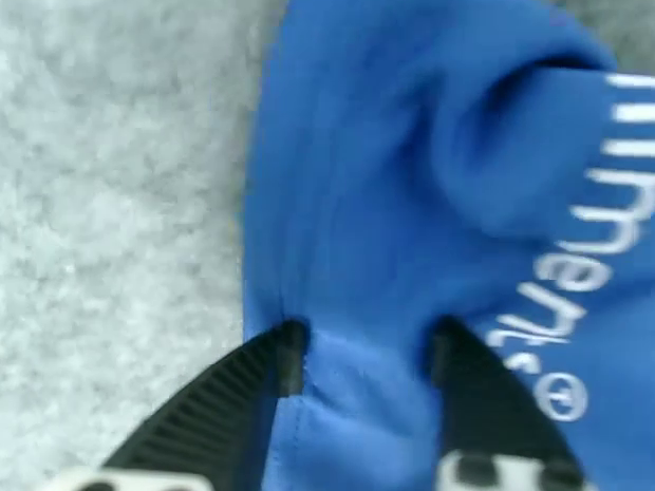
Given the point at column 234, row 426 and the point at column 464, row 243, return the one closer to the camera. The point at column 234, row 426.
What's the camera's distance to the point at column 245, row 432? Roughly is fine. 90 mm.
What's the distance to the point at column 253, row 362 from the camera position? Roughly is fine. 108 mm.
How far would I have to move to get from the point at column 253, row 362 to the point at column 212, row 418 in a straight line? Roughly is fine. 18 mm.
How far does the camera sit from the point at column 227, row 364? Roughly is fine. 106 mm.
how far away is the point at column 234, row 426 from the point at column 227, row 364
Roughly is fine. 17 mm.
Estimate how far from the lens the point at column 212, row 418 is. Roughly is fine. 91 mm.
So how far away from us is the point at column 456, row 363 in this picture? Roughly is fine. 106 mm.
